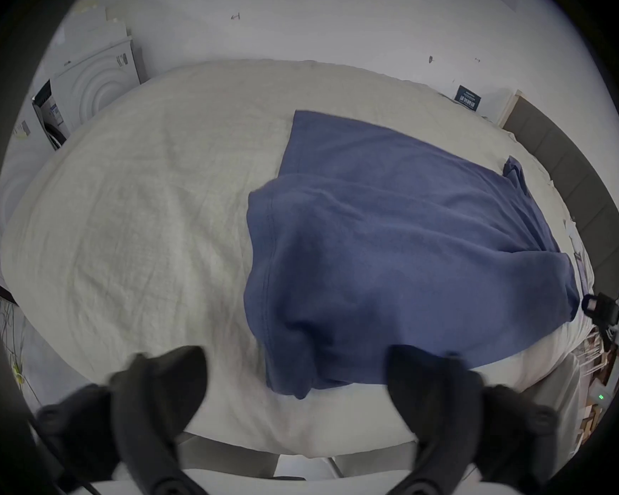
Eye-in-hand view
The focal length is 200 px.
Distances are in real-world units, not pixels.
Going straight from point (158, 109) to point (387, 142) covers 46.7 centimeters.
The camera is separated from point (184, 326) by 11.7 centimeters.
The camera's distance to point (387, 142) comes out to 26.1 centimeters.
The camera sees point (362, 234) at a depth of 18.0 centimeters.
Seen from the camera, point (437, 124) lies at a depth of 35.5 centimeters.
